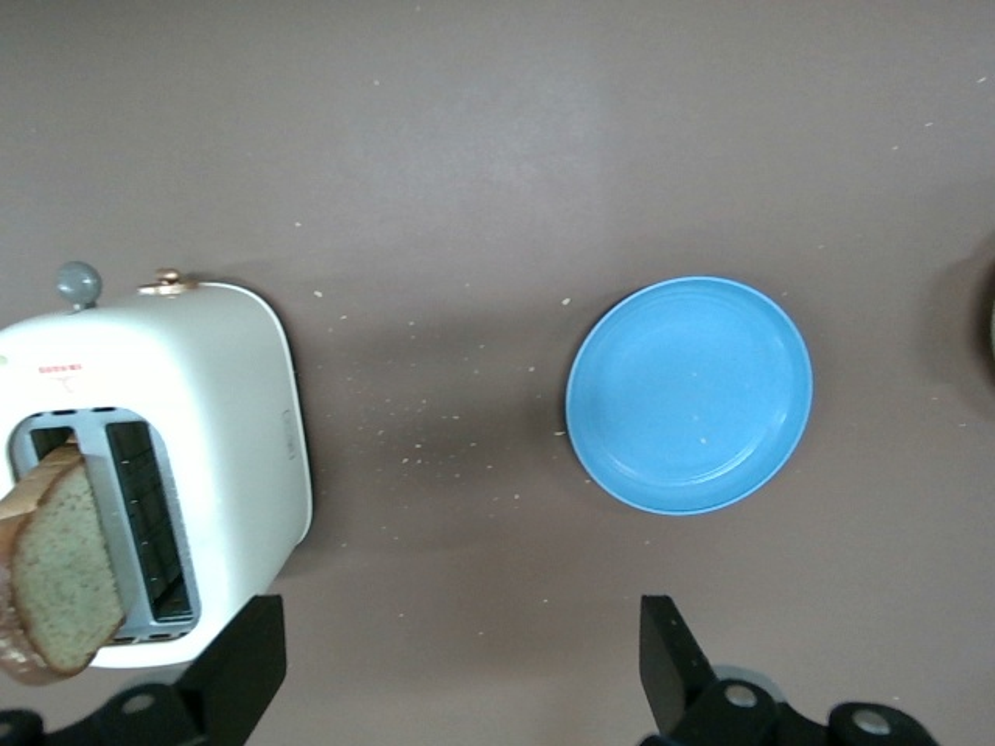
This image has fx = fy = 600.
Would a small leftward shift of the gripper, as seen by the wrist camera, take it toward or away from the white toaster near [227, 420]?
toward
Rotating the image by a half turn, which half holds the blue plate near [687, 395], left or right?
left
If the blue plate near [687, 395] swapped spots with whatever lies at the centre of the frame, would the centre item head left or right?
right
